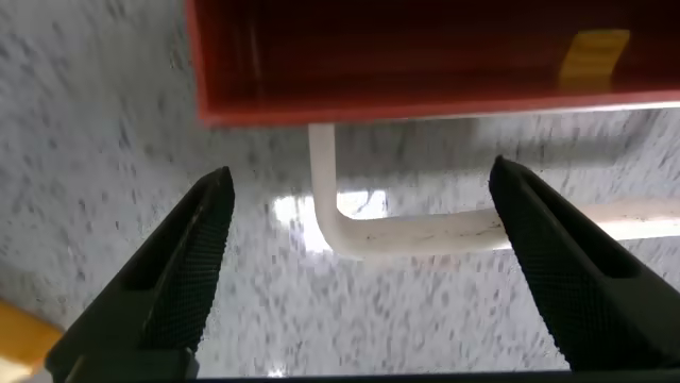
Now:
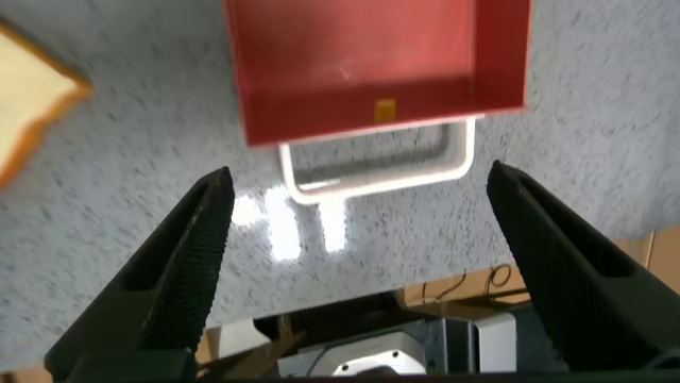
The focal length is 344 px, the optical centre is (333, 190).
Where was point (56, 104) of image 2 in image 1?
out of view
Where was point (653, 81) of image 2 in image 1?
out of view
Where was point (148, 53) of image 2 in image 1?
hidden
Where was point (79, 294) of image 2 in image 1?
out of view
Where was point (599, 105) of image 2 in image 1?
out of view
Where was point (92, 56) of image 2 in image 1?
[47, 290]
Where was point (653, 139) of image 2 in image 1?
out of view
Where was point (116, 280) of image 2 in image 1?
on the gripper
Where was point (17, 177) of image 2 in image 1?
out of view
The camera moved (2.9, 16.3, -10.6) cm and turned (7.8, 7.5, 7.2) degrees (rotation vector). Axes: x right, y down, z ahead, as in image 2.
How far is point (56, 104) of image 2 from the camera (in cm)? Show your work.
In image 1: out of view, so can't triangulate
Estimated depth ≈ 20.9 cm
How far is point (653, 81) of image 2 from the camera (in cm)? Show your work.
In image 1: out of view, so can't triangulate
Estimated depth ≈ 33.9 cm
